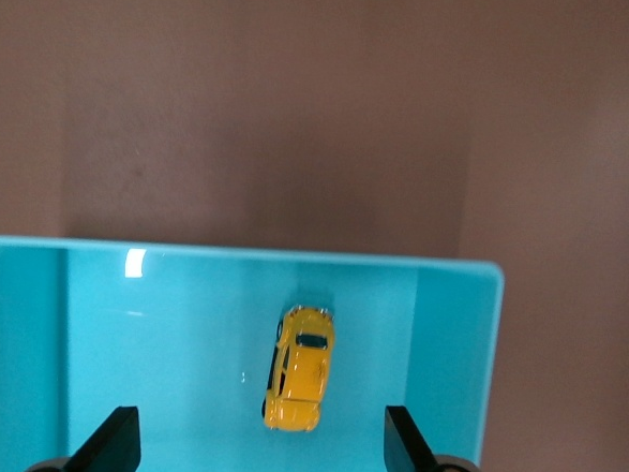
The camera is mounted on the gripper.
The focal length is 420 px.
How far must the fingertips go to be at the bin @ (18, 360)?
19.4 cm
